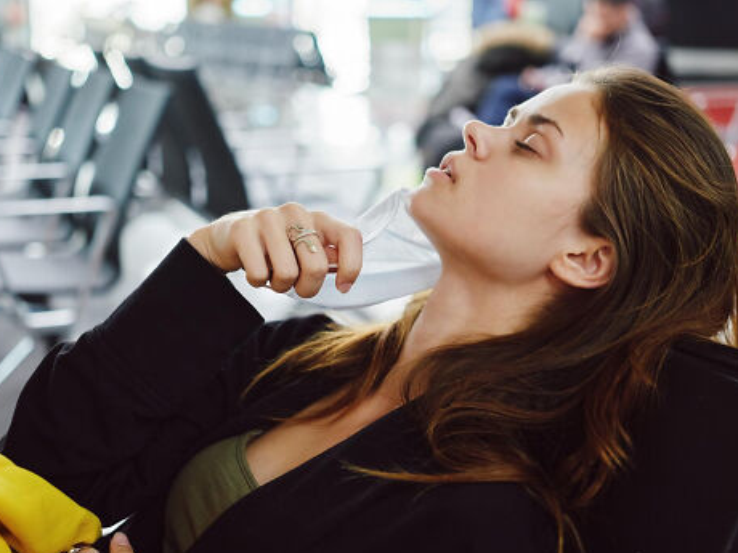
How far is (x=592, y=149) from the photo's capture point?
1143 mm

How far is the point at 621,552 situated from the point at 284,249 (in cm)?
48

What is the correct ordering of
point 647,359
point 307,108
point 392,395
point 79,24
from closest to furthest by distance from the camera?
1. point 647,359
2. point 392,395
3. point 307,108
4. point 79,24

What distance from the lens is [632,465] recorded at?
102 cm

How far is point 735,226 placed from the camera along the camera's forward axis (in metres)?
1.10

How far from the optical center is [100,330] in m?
1.24

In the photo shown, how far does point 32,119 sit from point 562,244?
178 inches

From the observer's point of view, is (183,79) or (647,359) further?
(183,79)

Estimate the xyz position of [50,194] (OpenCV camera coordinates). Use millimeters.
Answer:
(-1259, -324, 4302)

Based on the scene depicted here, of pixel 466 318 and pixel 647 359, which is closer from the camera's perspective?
pixel 647 359

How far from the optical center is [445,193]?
3.86 feet

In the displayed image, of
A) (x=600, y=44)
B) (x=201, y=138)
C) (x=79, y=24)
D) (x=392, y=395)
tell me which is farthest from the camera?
(x=79, y=24)

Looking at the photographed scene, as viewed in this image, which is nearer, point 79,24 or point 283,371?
point 283,371

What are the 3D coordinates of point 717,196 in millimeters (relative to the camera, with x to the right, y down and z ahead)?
(350, -80, 1096)

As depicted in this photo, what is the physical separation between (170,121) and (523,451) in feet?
11.0

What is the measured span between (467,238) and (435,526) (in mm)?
335

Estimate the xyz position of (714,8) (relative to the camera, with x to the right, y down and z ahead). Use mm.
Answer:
(6760, -5239, 21396)

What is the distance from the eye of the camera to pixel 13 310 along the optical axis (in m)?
2.90

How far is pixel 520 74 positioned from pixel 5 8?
52.3 ft

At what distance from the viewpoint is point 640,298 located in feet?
3.69

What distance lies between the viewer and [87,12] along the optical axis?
1915cm

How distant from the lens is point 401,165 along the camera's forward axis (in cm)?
783

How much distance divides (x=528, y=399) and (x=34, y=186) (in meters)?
3.71
